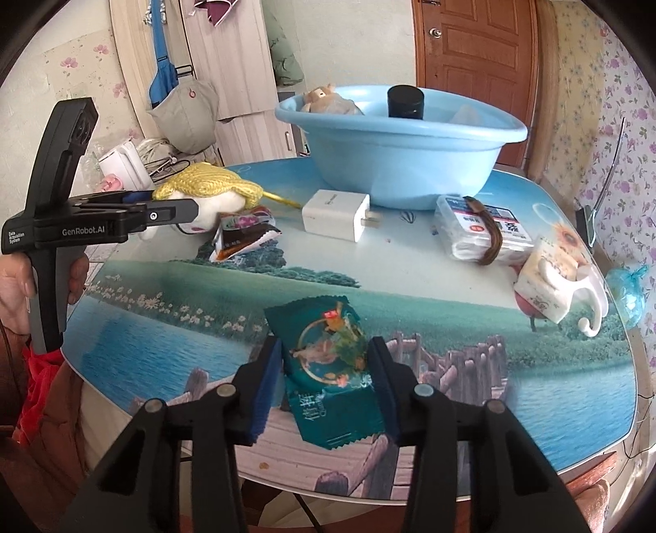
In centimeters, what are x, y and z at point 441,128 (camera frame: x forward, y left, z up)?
(11.6, -6.7, 8.5)

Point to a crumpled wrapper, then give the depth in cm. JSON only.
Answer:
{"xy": [242, 234], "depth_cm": 18.4}

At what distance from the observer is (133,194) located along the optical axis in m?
0.182

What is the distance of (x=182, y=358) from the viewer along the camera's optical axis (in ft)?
0.462

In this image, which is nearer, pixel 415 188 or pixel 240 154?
pixel 415 188

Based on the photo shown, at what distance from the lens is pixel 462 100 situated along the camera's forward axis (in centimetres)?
23.0

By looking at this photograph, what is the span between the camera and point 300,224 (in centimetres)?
21.9

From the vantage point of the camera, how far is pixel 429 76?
3.486ft

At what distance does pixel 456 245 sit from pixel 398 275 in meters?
0.046

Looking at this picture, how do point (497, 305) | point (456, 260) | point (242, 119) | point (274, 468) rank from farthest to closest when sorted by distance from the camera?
point (242, 119)
point (456, 260)
point (497, 305)
point (274, 468)

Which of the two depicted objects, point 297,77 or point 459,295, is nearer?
point 459,295

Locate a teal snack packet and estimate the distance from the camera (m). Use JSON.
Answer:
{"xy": [332, 369], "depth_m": 0.107}

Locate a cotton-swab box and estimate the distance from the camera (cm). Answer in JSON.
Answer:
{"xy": [480, 230], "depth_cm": 14.6}

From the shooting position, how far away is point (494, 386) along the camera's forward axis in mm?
107

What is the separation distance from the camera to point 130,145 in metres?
0.453

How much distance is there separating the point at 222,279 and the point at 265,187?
14.6 cm

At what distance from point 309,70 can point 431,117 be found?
138.5 cm

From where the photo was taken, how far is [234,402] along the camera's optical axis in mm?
70

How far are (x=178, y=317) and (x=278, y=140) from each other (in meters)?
1.062

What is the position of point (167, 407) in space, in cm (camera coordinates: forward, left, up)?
(6.5, 5.4, -4.5)
